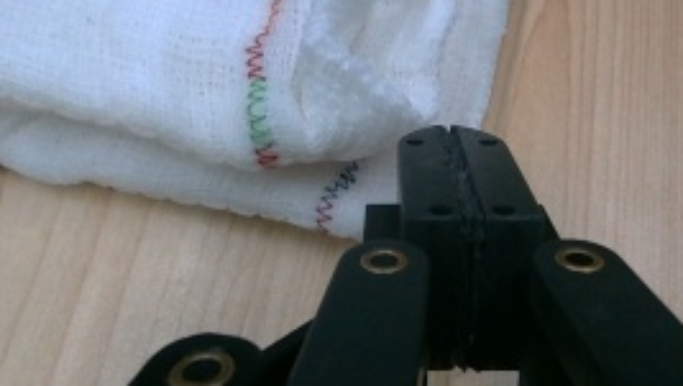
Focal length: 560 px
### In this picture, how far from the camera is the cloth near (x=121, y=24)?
around 12.0 cm

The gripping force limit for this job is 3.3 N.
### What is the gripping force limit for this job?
3.3 N

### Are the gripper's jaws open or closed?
The gripper's jaws are closed.

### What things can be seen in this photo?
A white cloth with coloured stitching, a black gripper and a light wooden surface are in view.

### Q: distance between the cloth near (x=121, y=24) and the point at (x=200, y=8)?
around 1.6 cm

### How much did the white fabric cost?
Can't tell from the photo.

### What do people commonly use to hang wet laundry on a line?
Clothes pegs

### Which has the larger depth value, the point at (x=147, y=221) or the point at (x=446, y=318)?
the point at (x=147, y=221)

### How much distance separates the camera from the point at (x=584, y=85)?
around 13.3 cm

